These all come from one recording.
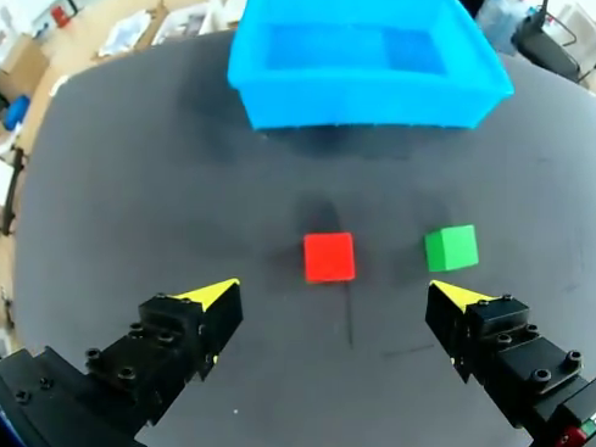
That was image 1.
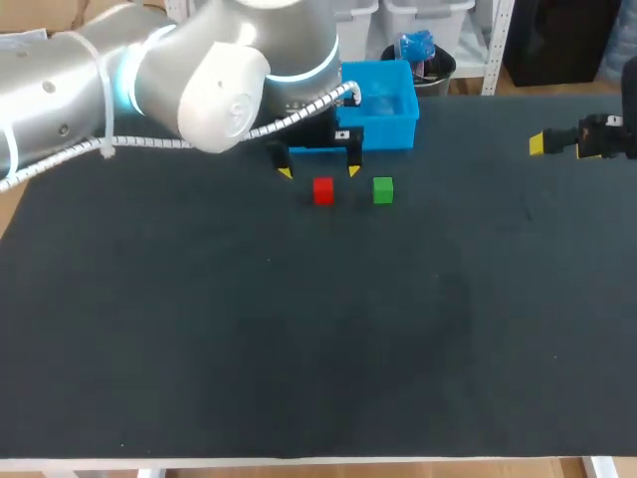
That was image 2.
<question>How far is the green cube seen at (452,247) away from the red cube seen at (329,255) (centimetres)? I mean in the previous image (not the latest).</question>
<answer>8.8 cm.</answer>
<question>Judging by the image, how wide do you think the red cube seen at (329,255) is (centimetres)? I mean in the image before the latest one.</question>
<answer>3.2 cm.</answer>
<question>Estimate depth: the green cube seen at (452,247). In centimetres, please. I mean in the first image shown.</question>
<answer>16.7 cm.</answer>
